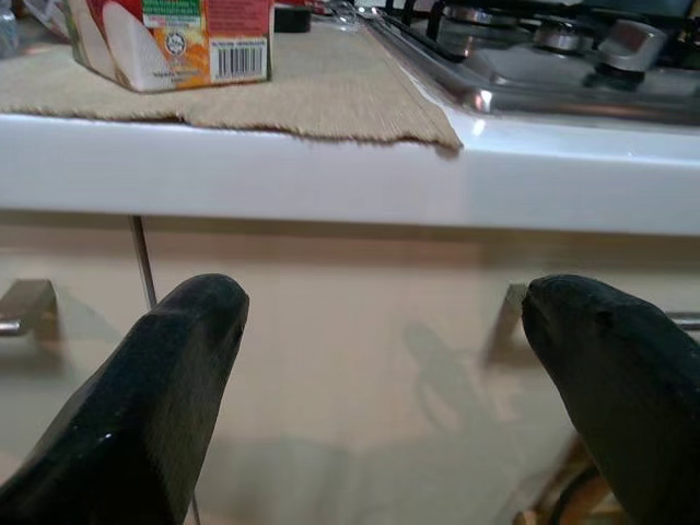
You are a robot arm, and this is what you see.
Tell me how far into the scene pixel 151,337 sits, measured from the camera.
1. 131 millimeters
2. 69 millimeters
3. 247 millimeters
2
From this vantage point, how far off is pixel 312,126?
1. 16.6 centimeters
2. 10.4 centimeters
1
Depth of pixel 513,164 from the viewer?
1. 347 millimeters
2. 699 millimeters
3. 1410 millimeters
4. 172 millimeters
4
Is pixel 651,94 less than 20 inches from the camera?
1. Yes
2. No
1
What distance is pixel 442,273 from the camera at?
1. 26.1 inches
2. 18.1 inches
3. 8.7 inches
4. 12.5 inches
3
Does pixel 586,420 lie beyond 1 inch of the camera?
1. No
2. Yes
2
